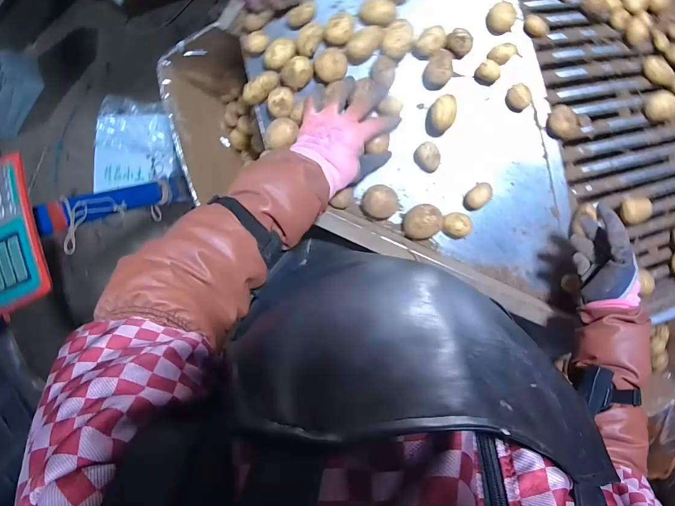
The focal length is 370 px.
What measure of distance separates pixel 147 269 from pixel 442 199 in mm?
412

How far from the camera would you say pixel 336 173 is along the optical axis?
444 mm

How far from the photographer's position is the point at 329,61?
0.47 m

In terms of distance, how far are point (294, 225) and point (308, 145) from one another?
11.2 cm

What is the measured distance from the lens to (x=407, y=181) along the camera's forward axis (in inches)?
21.16

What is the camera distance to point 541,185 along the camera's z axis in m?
0.50

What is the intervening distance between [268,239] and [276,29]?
34.9 cm

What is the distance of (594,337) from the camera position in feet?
1.17

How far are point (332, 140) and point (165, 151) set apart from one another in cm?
92.8

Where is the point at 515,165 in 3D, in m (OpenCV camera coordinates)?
(0.264, -0.131, 0.502)

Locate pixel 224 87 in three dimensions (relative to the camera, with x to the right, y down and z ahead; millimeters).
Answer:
(-296, -401, 839)

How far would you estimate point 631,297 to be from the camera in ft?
1.13

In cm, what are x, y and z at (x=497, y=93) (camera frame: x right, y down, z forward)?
(23.0, -23.6, 47.7)

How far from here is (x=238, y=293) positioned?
0.35 metres

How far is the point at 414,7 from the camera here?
468 mm

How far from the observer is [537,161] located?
0.49 metres

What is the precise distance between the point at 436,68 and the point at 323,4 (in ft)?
0.70
